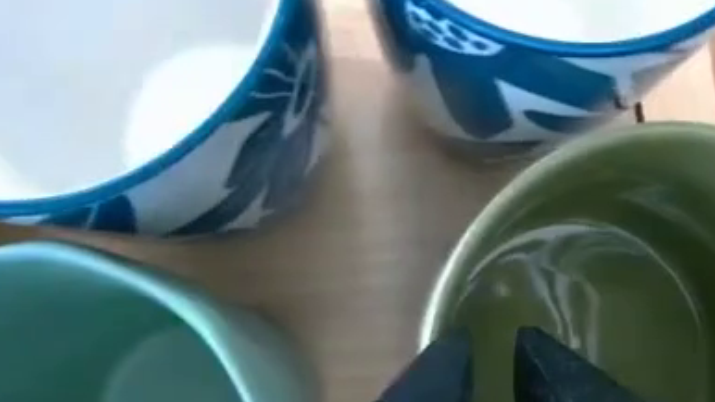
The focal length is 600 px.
Question: The teal mug near (50, 395) sideways from the fingers: how far?
Answer: left by 4 inches

Question: distance from fingertips to the olive-green mug near (682, 319)?
Answer: 4 inches

Question: From where this photo was taken, how far away is the teal mug near (50, 395)?
Answer: 6 inches

